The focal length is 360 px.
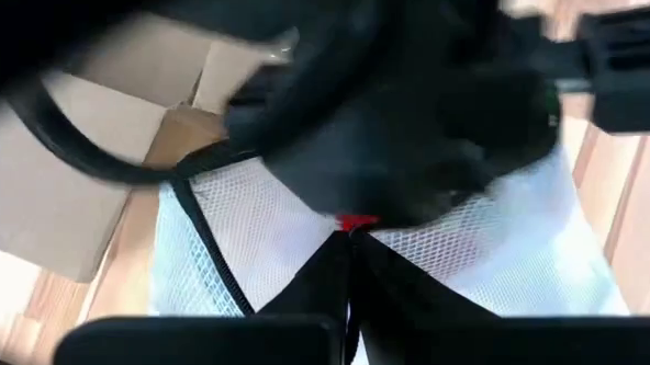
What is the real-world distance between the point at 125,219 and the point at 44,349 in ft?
0.52

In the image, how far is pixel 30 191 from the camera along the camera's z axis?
244 millimetres

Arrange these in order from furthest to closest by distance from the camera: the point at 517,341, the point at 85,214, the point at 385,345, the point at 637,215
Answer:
the point at 637,215 → the point at 85,214 → the point at 385,345 → the point at 517,341

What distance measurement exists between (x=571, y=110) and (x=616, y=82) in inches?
10.40

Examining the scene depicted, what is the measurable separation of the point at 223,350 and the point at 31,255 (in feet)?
0.93

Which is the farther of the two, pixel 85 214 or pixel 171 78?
pixel 171 78

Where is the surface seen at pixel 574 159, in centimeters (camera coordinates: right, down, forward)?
(22.3, -2.1, 31.9)

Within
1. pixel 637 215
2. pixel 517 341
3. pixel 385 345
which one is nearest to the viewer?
pixel 517 341

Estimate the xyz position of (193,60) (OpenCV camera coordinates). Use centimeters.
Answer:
(-13.0, -12.1, 35.1)

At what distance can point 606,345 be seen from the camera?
36mm

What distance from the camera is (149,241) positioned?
0.35 meters

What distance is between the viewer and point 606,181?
12.39 inches

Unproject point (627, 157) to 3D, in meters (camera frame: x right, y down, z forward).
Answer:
(0.267, -0.022, 0.314)

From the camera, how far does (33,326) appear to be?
1.177 ft

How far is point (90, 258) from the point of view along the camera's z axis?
0.24m

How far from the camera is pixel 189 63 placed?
35.1 centimetres

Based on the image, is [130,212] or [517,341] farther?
[130,212]

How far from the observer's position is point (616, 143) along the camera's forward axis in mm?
316

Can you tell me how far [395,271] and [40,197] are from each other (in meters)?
0.27

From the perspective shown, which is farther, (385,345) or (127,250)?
(127,250)

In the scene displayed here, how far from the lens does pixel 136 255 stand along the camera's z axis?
1.157ft

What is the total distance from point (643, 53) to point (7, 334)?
53.1 cm

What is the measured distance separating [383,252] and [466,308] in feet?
0.09
